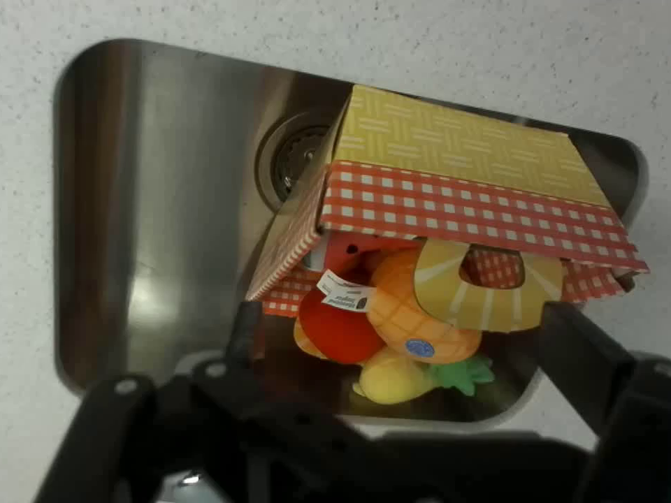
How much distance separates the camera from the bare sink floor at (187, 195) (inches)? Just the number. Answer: 12.8
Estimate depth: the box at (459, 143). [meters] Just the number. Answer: 0.295
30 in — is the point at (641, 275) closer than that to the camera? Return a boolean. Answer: true
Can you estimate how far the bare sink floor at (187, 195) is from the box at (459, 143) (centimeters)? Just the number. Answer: 16.9
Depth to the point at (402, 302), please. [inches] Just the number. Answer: 14.5
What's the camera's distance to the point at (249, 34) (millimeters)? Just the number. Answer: 271
